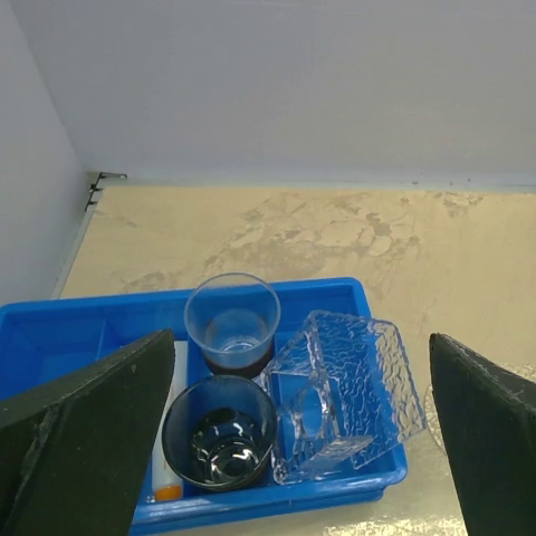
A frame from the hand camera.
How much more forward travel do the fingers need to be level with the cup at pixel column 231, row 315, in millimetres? 169 millimetres
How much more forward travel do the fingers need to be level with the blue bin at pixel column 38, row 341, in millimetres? 158 millimetres
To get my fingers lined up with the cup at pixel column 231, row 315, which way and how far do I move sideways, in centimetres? left by 8 centimetres
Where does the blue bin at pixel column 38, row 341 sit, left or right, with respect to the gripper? left
